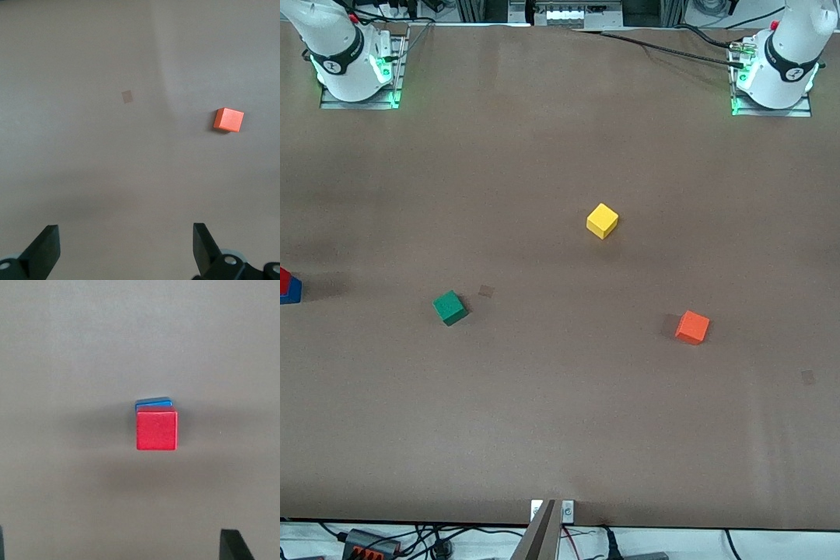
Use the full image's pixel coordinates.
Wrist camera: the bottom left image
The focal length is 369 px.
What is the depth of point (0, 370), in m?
0.537
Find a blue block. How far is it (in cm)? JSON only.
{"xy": [155, 403], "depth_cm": 49.9}
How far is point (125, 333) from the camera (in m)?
0.528
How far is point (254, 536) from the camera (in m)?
0.569
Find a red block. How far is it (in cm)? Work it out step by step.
Pixel: (156, 431)
Edges: (156, 407), (156, 450)
Span in the image = 450 - 407 = 43 px
Physical span ≈ 5.2 cm
Depth = focal length × physical span / span in the image = 369 × 5.2 / 43 = 44.6 cm
